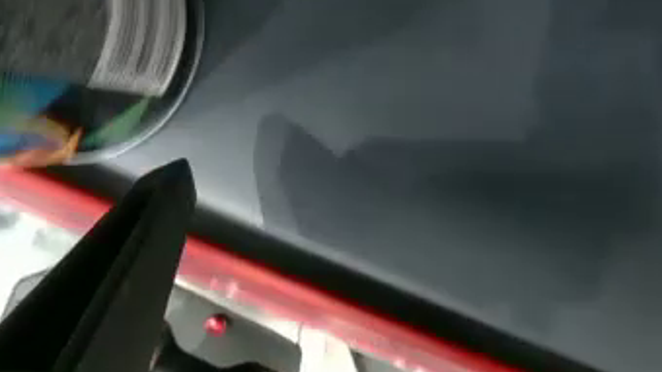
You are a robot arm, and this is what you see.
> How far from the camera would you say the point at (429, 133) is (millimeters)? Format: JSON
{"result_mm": 162}
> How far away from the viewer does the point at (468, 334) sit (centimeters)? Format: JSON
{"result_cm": 16.5}
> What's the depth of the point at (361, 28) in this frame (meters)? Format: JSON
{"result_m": 0.162}
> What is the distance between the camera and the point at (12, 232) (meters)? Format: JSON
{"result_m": 1.102}
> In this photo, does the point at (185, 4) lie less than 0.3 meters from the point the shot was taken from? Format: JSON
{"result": true}
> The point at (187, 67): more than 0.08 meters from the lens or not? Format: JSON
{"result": true}
